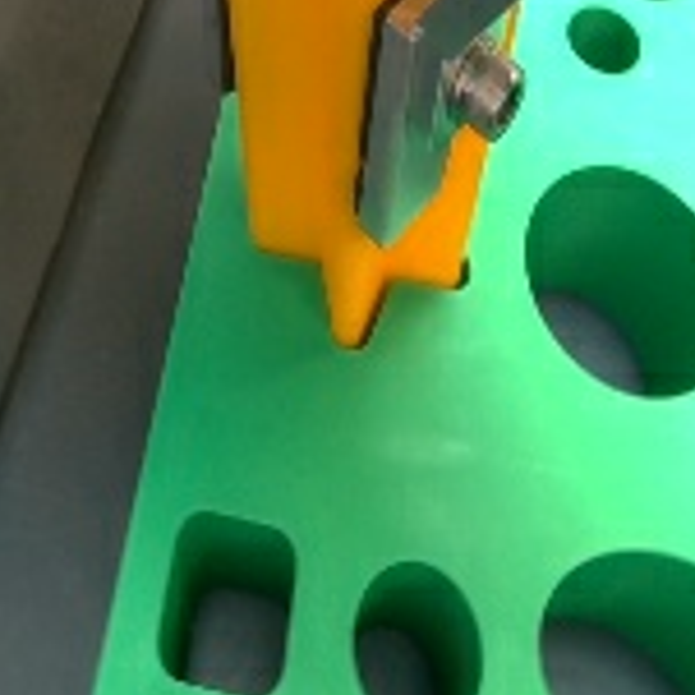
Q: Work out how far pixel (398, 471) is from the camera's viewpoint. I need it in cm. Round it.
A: around 16 cm
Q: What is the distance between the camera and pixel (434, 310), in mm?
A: around 172 mm
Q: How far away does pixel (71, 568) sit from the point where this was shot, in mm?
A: around 199 mm
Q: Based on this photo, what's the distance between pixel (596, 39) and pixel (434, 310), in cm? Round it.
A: around 10 cm
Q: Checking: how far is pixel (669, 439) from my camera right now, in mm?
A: around 165 mm
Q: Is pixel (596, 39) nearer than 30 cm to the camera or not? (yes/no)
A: yes
